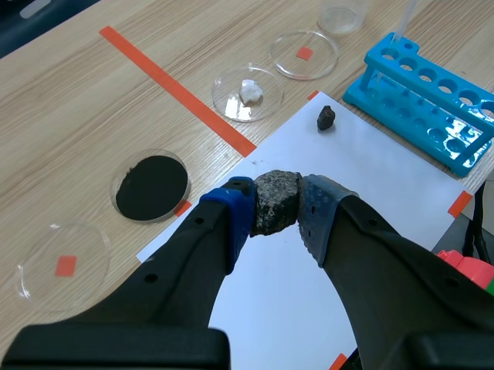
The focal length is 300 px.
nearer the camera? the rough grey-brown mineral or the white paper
Comparing the rough grey-brown mineral with the white paper, the nearer to the camera is the rough grey-brown mineral.
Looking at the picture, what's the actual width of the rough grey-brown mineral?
The rough grey-brown mineral measures 0.8 inches across.
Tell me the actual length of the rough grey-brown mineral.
Measured along its longest side, the rough grey-brown mineral is about 1.2 inches.
